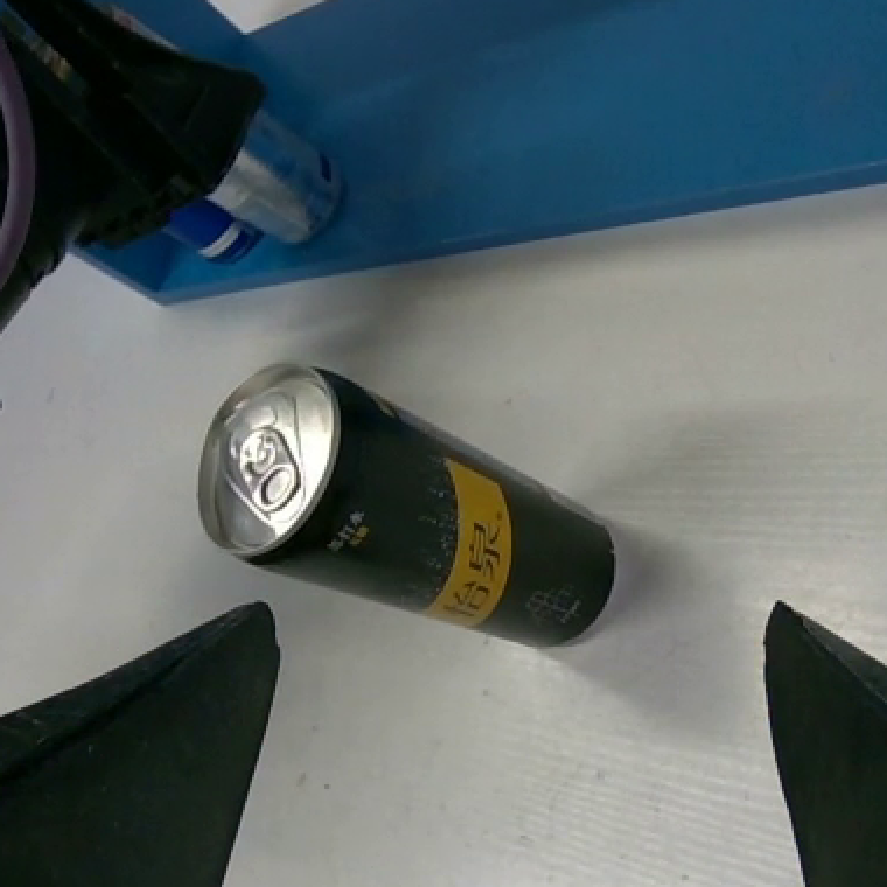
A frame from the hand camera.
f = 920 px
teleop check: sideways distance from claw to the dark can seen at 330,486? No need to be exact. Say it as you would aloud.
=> Left five centimetres
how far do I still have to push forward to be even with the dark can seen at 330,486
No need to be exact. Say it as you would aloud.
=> Seven centimetres
